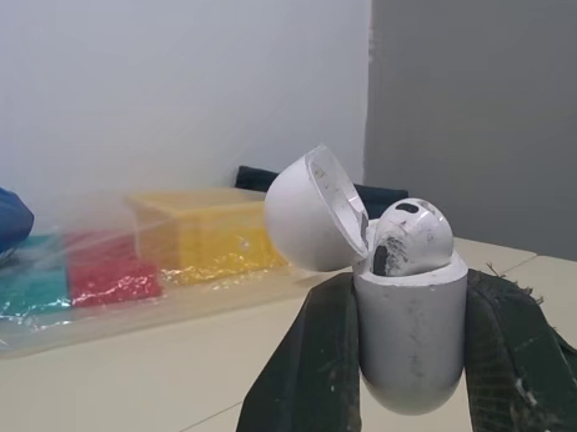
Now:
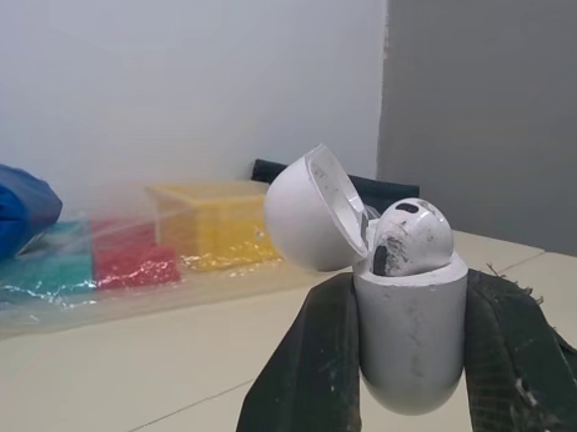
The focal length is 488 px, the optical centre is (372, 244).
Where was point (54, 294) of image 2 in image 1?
[23, 314]
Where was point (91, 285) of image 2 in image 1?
[65, 304]
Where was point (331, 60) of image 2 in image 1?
[313, 65]
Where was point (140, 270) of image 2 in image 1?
[118, 286]
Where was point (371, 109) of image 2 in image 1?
[355, 114]
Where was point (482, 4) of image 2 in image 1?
[465, 7]
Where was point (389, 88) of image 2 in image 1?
[372, 92]
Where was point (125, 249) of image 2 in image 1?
[102, 263]
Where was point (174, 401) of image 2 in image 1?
[156, 430]
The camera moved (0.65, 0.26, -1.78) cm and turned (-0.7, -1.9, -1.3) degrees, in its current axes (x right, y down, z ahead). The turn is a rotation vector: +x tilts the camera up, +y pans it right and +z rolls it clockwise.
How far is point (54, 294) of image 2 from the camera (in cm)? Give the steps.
Same point in image 1: (23, 314)
Lens distortion: too large to triangulate
Depth ≈ 39.0 cm
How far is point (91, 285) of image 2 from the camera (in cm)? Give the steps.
Same point in image 1: (65, 304)
Lens distortion: small
Without the rotation = (65, 304) rotated by (0.7, 1.9, 1.3) degrees = (86, 290)
Shift in x = 86 − 91 = -5 px, too small to triangulate
Depth ≈ 41.0 cm
